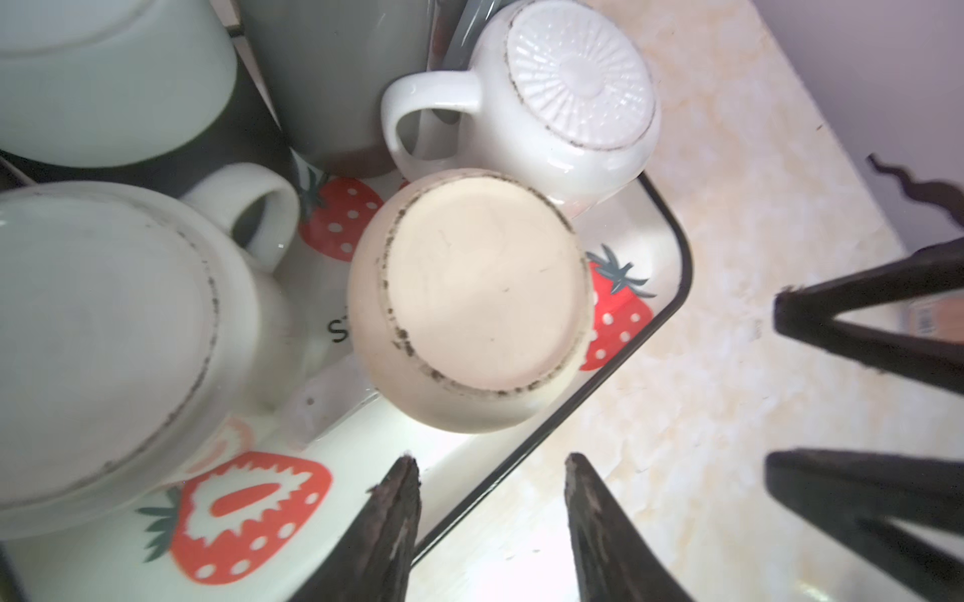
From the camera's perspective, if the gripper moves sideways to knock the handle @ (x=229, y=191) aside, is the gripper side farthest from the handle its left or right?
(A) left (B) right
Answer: (B) right
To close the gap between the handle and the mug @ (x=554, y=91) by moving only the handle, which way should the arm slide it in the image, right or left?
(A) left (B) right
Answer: (B) right
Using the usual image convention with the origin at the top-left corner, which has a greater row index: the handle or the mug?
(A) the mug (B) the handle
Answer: (B) the handle
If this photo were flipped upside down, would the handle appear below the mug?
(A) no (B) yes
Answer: (A) no
